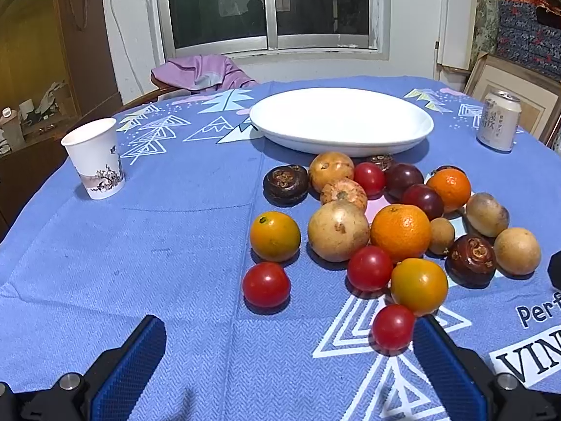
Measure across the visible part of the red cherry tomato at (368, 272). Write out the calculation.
Actual size ≈ 3.0 cm
Edges: (362, 290), (377, 247)
Apparent size = √((377 − 362)² + (290 − 247)²) = 46 px
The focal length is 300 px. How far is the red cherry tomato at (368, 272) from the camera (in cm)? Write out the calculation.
Distance = focal length × actual size / apparent size = 300 × 3.0 / 46 = 19.6 cm
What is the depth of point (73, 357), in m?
0.16
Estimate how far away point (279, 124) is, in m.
0.42
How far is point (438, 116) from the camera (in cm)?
47.9
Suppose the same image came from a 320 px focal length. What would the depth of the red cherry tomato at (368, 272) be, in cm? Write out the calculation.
Distance = focal length × actual size / apparent size = 320 × 3.0 / 46 = 20.9 cm
